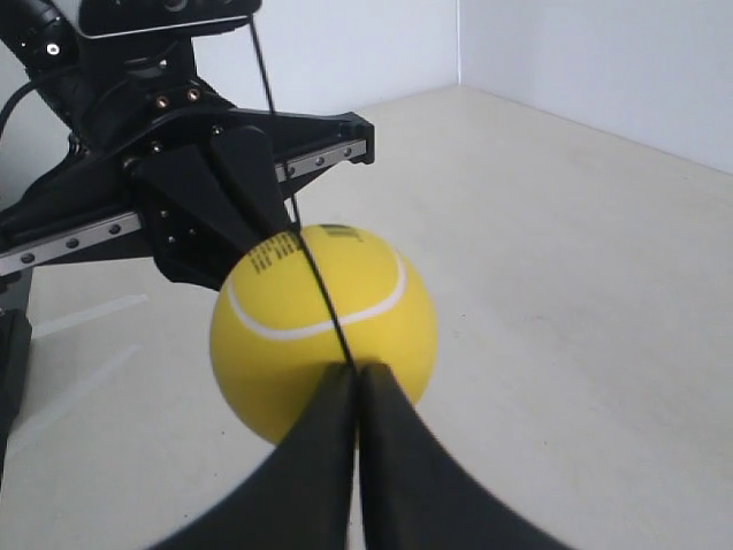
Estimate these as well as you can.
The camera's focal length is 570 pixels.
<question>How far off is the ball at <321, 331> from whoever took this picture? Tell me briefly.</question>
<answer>Its depth is about 11.2 centimetres.</answer>
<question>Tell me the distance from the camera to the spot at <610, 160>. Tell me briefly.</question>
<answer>68.4 centimetres from the camera.</answer>
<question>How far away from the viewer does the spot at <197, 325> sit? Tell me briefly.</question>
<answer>It's about 48.0 centimetres away.</answer>
